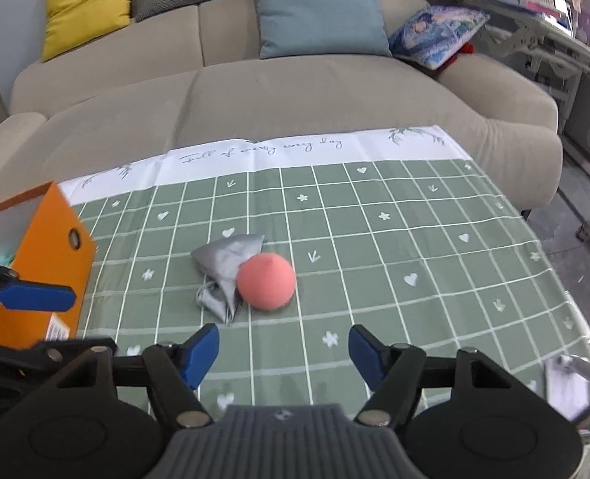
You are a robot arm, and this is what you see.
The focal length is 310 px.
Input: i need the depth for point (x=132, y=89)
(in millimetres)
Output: 806
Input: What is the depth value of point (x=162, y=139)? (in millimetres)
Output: 552
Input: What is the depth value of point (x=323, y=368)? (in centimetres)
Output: 23.4
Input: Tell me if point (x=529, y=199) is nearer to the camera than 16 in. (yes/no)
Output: No.
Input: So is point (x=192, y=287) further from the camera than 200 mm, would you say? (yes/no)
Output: Yes.
